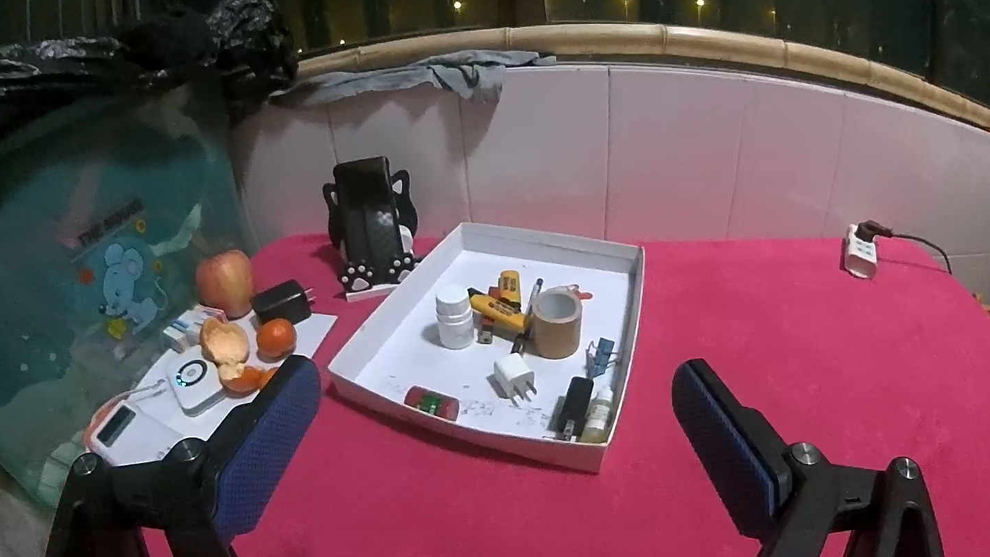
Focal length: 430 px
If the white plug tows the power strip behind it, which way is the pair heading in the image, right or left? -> Left
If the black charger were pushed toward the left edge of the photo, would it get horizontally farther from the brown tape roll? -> Yes
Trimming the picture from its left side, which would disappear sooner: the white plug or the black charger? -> The black charger
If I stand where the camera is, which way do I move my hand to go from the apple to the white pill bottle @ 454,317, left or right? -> Right
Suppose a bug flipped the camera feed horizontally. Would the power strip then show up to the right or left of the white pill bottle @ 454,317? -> Left
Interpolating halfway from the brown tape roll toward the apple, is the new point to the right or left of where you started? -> Left
